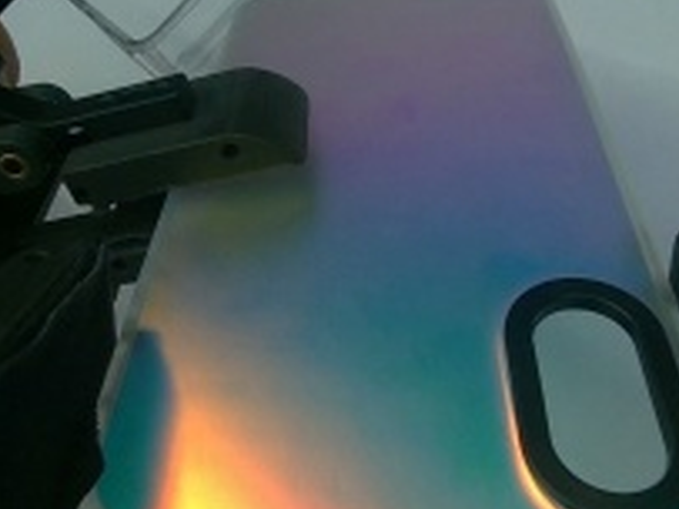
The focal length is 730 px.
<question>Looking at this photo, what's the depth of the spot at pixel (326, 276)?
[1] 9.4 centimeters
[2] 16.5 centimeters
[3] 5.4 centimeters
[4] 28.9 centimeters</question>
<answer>[1] 9.4 centimeters</answer>
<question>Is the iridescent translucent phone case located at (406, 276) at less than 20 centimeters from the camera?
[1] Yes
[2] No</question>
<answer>[1] Yes</answer>
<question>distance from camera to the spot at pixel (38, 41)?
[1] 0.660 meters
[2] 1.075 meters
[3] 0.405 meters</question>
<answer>[3] 0.405 meters</answer>
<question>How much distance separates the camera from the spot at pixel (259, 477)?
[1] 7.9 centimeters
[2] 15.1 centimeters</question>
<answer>[1] 7.9 centimeters</answer>
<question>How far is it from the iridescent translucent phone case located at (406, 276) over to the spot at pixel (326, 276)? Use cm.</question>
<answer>1.0 centimeters</answer>
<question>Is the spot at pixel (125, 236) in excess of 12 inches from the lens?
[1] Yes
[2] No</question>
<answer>[2] No</answer>
